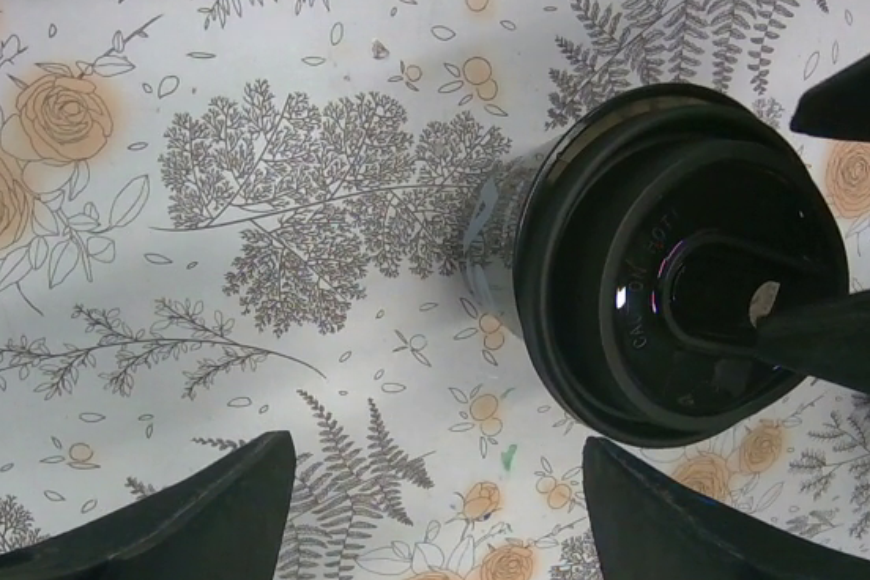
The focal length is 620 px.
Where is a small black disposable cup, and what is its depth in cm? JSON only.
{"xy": [634, 245], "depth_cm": 13.9}
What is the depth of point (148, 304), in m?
0.218
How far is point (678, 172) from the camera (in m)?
0.137
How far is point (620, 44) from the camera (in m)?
0.243
